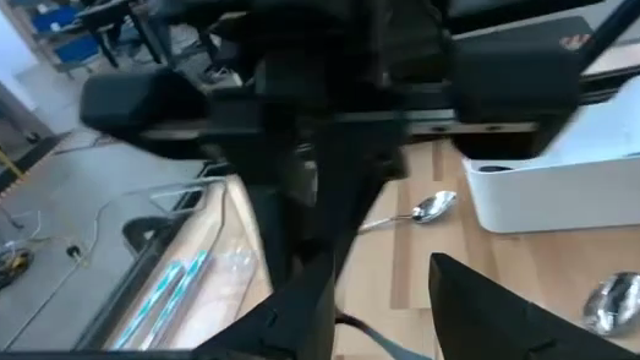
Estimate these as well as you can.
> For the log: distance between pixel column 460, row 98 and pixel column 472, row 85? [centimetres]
0.5
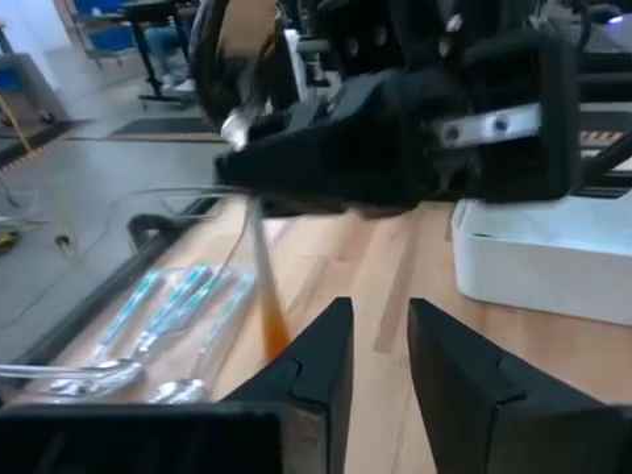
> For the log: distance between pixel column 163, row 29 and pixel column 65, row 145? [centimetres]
146.9
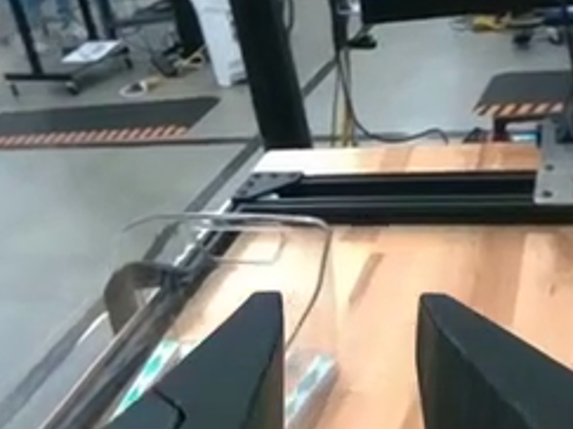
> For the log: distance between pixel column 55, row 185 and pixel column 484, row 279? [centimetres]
301.0
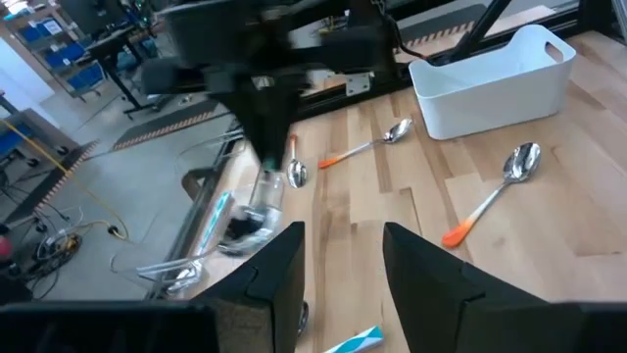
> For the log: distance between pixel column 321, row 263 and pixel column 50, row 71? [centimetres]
622.0
